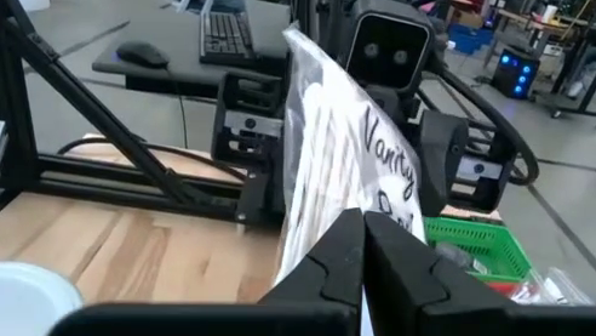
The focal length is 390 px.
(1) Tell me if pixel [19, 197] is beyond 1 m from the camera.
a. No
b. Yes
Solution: a
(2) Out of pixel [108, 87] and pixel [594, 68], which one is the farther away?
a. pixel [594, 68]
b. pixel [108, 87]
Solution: a
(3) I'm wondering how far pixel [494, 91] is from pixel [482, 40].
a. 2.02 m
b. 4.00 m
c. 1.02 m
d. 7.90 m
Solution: c
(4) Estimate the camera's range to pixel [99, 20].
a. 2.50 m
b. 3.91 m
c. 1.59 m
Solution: b
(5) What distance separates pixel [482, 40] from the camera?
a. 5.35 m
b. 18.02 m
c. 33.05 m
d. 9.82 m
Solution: a
